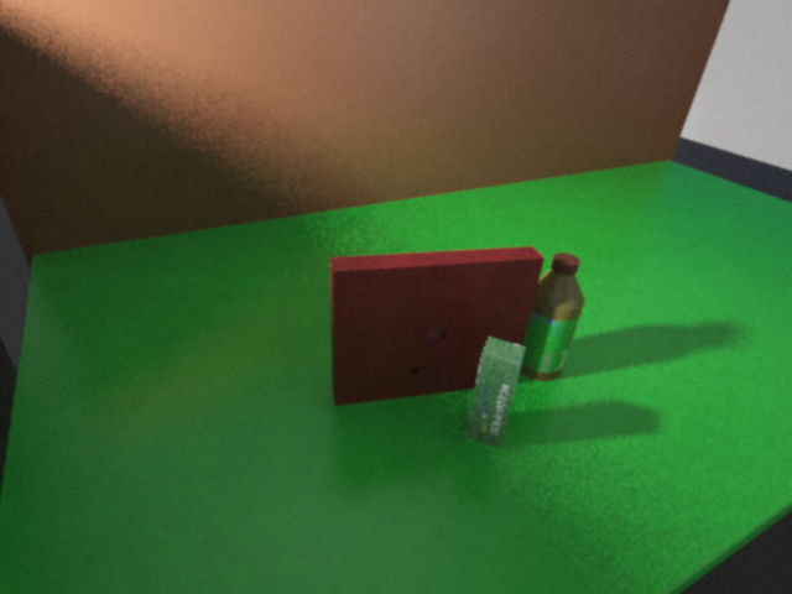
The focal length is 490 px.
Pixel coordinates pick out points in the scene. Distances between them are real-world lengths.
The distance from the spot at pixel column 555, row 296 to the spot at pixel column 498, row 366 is 13.7 cm.
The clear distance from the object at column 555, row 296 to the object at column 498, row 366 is 9.6 cm.
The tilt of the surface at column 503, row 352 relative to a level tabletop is 1°.
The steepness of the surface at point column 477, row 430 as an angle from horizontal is 90°.
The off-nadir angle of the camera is 57°.
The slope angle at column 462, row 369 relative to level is 90°.
